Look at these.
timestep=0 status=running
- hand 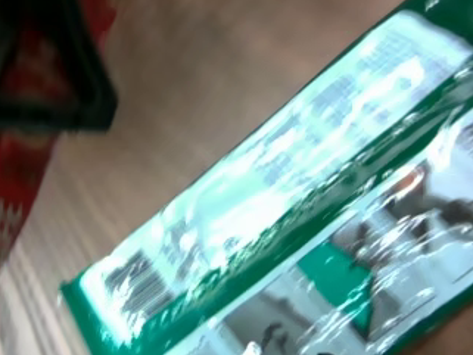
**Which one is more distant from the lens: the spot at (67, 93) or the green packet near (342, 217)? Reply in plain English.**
The farther one is the green packet near (342, 217).

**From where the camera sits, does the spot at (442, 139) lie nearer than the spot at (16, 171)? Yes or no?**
No.

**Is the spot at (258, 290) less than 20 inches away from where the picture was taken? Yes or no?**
Yes.

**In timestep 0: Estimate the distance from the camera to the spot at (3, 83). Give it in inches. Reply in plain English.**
Around 4.6 inches.

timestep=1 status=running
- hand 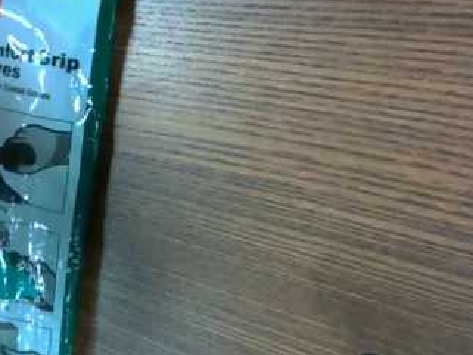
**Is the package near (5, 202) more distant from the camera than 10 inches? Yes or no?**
No.

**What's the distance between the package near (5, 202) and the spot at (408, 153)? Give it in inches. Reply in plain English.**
Close to 6.0 inches.

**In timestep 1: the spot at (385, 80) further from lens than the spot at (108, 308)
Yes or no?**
No.

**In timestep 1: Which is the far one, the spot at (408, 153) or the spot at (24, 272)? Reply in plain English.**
That would be the spot at (24, 272).

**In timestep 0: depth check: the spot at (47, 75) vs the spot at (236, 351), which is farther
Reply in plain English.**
The spot at (236, 351) is further away.

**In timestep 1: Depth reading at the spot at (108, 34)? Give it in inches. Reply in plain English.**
6.7 inches from the camera.

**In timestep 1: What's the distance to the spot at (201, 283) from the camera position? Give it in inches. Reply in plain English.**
About 7.4 inches from the camera.

